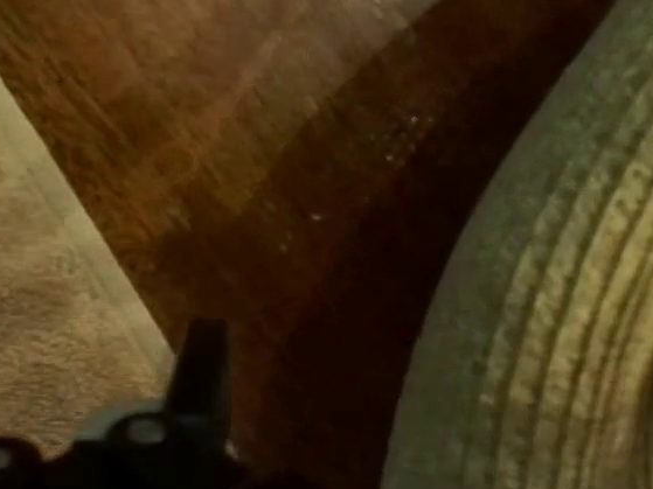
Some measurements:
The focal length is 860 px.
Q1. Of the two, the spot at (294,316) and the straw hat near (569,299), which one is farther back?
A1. The spot at (294,316), I'd say.

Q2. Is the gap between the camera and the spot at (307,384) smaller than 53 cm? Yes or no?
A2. Yes

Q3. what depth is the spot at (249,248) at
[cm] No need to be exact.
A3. Estimated at 23 cm.

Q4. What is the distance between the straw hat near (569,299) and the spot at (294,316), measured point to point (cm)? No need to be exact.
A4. roughly 11 cm

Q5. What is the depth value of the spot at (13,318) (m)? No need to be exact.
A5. 0.21 m, roughly.

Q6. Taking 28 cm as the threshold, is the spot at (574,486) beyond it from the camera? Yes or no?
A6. No

